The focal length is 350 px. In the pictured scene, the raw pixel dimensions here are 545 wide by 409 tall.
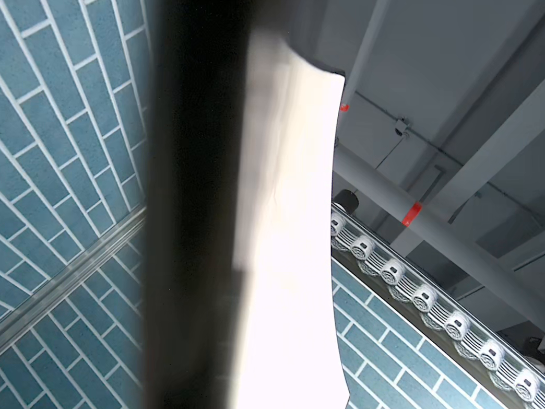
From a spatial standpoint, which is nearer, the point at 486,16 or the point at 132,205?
the point at 132,205

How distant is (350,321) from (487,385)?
286 mm

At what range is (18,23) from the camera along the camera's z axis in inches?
15.23

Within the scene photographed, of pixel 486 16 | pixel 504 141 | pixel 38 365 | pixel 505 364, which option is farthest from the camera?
pixel 486 16

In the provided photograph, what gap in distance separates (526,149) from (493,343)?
2.25m

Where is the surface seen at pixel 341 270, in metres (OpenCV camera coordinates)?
(0.145, 0.140, 0.763)

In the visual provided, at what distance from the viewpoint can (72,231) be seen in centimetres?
62.6

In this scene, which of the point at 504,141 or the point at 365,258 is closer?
the point at 365,258

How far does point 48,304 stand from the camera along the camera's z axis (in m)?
0.63

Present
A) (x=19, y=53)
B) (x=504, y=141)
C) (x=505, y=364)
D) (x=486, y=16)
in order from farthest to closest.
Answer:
(x=486, y=16), (x=504, y=141), (x=505, y=364), (x=19, y=53)

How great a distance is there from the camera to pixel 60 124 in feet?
1.61

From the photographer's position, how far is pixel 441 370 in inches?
27.36

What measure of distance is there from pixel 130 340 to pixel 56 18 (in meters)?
0.49

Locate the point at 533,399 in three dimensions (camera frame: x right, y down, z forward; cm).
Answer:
(50.8, 36.0, 69.8)

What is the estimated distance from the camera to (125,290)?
0.67 m

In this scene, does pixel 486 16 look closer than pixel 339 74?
No

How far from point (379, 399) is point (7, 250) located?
0.70 metres

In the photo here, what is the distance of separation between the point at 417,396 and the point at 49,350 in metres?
0.70

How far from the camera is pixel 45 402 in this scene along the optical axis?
21.91 inches

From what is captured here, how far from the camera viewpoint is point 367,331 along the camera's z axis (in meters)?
0.71

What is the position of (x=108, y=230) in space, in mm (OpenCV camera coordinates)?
(-347, 54, 710)

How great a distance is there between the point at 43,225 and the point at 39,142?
15.2 cm

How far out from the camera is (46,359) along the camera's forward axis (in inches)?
23.29
